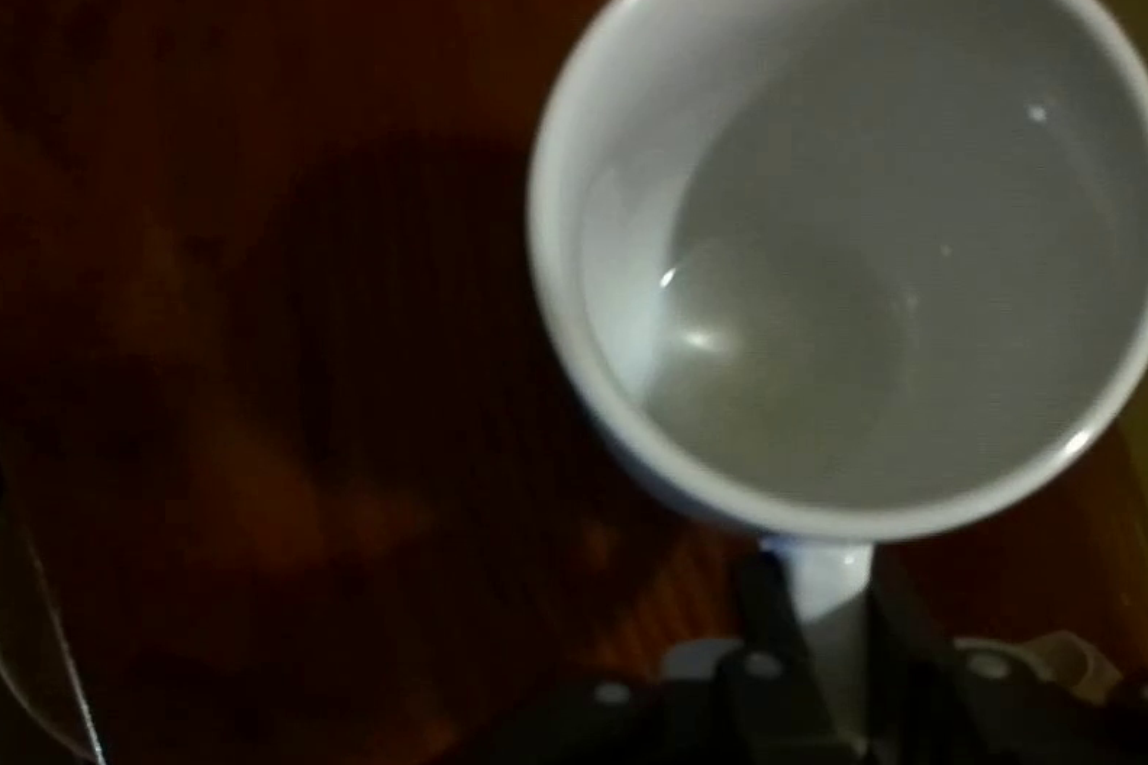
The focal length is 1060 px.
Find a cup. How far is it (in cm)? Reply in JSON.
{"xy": [909, 222], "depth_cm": 17.3}
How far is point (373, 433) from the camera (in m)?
0.274
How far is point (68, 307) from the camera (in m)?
0.285
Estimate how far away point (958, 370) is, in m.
0.170
